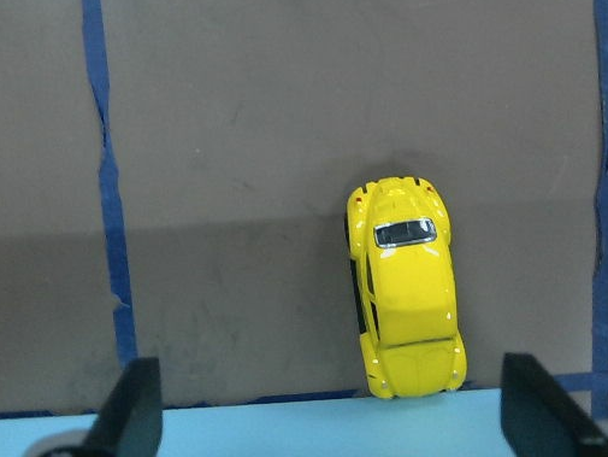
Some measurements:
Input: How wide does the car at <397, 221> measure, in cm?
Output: 4.7 centimetres.
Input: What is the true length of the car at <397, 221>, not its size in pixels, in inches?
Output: 4.1 inches.
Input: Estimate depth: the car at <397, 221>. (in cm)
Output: 24.6 centimetres.
